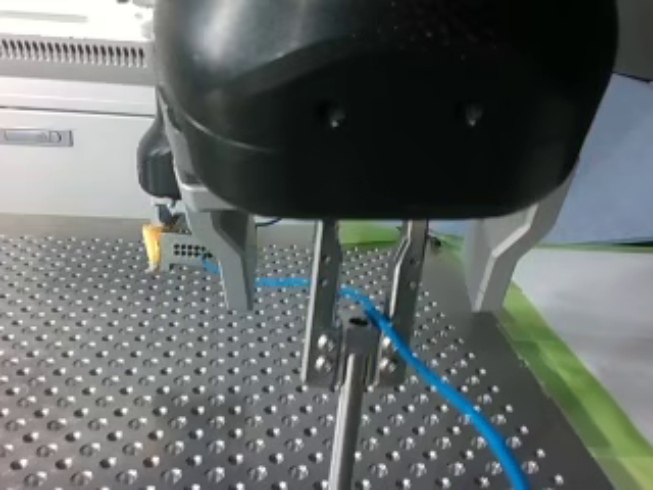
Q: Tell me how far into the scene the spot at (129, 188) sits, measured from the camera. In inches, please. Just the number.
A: 41.8
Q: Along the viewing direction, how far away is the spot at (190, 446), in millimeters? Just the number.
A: 309
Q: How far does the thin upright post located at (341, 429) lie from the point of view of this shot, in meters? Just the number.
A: 0.193
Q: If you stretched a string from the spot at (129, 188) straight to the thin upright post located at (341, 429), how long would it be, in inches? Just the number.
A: 37.3
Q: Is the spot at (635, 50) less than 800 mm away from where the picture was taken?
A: No
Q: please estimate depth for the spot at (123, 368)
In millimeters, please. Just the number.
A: 369
